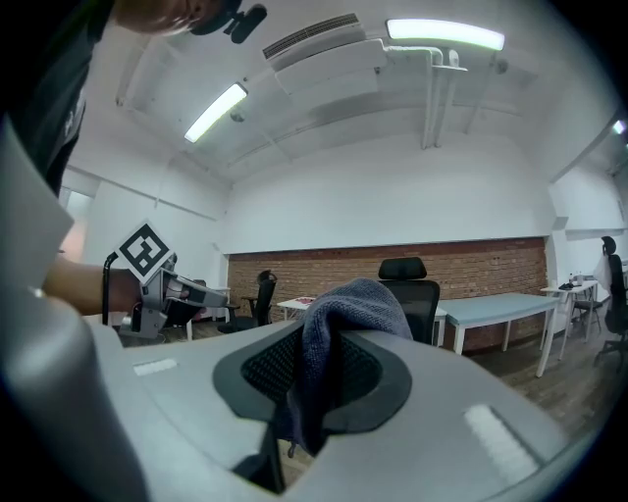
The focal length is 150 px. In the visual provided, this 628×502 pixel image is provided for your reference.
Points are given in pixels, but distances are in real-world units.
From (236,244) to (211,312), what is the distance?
4.925ft

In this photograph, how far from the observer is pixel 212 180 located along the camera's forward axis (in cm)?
270.6

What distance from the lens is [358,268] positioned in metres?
1.816

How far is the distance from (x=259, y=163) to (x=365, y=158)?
1.955 meters

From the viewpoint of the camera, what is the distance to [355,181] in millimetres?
1855

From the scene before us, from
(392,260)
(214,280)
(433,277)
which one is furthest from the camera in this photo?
(214,280)

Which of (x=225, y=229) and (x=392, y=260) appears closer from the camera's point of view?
(x=392, y=260)

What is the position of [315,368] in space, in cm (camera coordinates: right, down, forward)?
(-0.1, 8.2, 8.8)

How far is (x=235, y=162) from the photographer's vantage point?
2.456m

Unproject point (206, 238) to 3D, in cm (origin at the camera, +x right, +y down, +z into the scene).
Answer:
(-227.2, -25.2, 265.7)

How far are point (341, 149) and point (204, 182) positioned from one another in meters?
2.816

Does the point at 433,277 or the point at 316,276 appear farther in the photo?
the point at 316,276

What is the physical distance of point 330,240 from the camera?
6.206 ft

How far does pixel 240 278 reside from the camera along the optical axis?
8.801ft

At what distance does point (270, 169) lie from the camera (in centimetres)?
261.8

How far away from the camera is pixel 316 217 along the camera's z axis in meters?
2.022

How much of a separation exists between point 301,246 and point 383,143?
1.912m

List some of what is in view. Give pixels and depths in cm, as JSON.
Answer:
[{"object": "cloth", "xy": [343, 323], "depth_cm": 9.4}]
